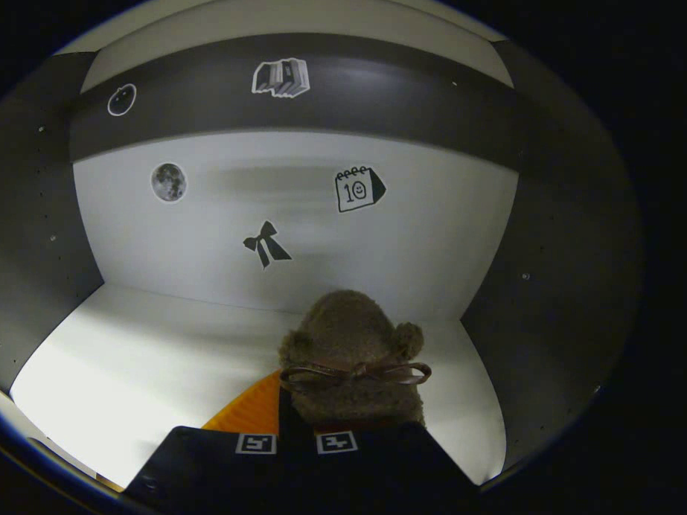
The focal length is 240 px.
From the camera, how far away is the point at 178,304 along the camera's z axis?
0.218 m

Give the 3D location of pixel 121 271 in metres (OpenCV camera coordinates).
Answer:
(-0.275, 0.019, 0.199)

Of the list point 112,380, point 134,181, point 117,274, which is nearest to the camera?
point 112,380

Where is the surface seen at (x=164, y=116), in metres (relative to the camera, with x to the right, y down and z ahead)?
(-0.147, -0.148, 0.128)

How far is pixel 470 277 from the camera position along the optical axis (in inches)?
9.50

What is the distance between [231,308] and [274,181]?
16.1cm

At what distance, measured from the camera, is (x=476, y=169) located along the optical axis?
18.3 cm

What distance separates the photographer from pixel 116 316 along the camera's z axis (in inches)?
6.59

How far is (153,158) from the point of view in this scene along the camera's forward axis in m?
0.146

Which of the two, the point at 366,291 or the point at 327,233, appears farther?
the point at 366,291

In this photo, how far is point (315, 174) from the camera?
17.7cm

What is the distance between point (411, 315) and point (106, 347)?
1.115ft

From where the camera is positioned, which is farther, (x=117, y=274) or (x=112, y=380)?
(x=117, y=274)

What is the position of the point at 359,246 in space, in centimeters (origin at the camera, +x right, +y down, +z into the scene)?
(1.5, -1.1, 21.1)

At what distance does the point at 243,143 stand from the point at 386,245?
0.158 m

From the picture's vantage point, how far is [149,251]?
19.1 cm

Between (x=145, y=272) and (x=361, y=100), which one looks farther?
(x=145, y=272)

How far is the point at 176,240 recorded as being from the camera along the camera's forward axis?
189mm

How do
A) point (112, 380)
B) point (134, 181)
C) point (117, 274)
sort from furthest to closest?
point (117, 274) → point (134, 181) → point (112, 380)

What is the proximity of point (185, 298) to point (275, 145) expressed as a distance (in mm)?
215

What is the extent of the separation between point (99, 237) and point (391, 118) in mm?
353

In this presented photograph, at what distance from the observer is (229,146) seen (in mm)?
155

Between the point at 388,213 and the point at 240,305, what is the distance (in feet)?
0.608
